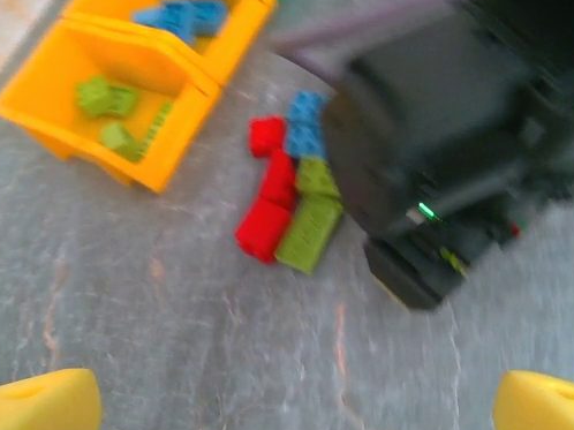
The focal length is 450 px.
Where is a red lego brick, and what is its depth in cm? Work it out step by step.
Position in the image: (261, 233)
Endpoints: (250, 255), (276, 204)
Apparent span = sqrt((276 - 250)**2 + (255 - 204)**2) = 57 px
Actual span ~ 4.7 cm
Distance = focal length * actual span / apparent span = 450 * 4.7 / 57 = 37.1 cm
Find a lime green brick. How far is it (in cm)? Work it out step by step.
Position in the image: (309, 233)
Endpoints: (292, 266), (326, 197)
Apparent span = sqrt((326 - 292)**2 + (266 - 197)**2) = 77 px
Actual span ~ 6.5 cm
Distance = focal length * actual span / apparent span = 450 * 6.5 / 77 = 38.0 cm
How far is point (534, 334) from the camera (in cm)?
32.0
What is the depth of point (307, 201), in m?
0.384
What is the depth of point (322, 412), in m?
0.330
